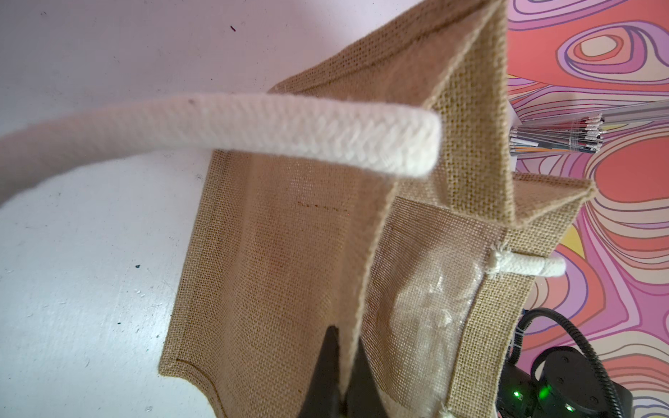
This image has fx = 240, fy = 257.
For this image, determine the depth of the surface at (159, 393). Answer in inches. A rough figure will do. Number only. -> 9
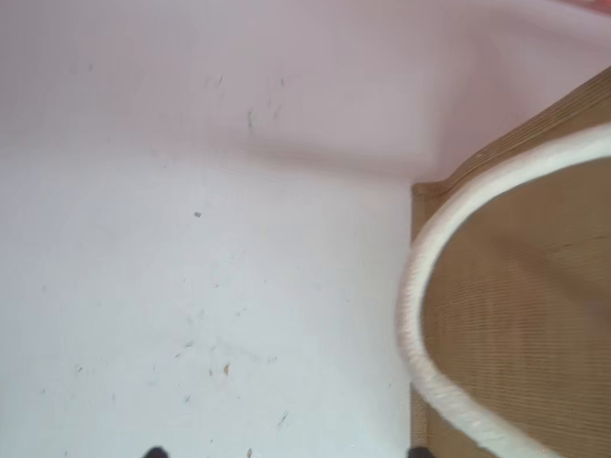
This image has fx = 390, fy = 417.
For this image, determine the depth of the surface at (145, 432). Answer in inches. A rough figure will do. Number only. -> 11
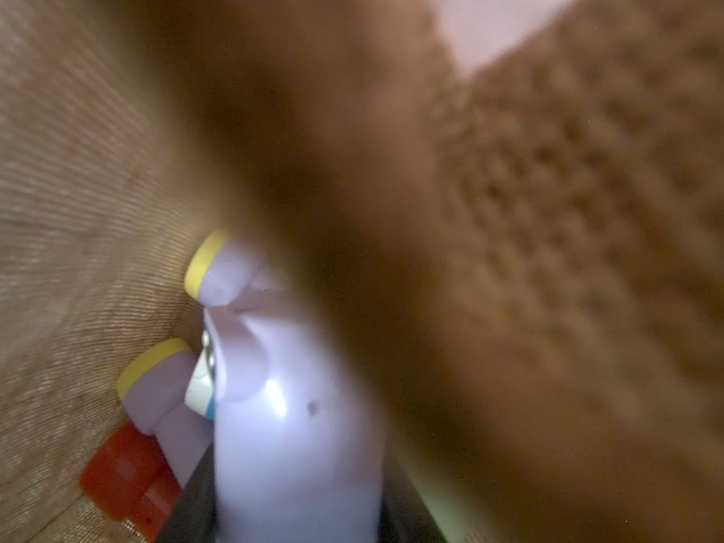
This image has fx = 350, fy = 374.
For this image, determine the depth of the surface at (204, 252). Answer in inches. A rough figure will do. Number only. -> 7
